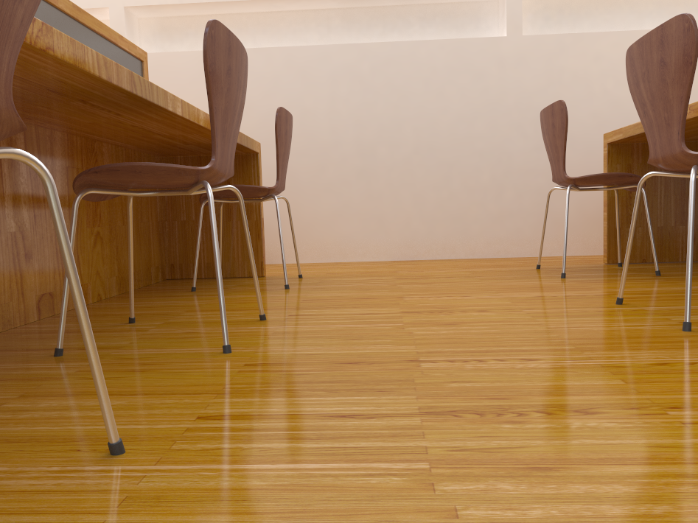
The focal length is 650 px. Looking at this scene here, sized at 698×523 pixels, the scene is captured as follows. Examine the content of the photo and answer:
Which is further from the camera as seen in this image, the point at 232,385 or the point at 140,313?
the point at 140,313

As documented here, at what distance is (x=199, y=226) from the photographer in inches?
98.4

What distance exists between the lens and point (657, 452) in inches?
29.0

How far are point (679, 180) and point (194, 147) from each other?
218 centimetres

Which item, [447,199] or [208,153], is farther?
[447,199]

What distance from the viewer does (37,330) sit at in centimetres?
170

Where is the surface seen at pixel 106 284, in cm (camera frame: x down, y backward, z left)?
(8, -233, 87)

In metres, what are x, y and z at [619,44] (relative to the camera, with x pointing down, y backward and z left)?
(-1.17, -3.54, -1.46)

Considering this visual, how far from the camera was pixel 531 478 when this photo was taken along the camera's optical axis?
68 centimetres

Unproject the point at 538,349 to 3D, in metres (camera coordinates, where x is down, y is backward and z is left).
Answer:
(0.17, -1.29, -0.37)

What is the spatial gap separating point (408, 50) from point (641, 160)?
1364 mm

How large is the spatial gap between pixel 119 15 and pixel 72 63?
2821mm

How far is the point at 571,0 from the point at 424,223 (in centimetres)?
154

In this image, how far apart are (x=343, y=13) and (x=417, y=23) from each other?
43 centimetres

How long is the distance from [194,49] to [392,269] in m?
1.87

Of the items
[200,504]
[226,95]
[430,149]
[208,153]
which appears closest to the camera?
[200,504]

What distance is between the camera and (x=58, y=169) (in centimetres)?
201

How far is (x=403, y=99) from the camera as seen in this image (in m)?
3.62

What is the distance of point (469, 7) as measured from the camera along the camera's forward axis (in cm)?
378

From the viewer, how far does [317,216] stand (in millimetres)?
3694

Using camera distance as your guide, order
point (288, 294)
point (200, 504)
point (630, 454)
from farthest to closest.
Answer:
1. point (288, 294)
2. point (630, 454)
3. point (200, 504)

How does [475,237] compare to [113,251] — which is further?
[475,237]

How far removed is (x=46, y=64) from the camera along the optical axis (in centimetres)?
115
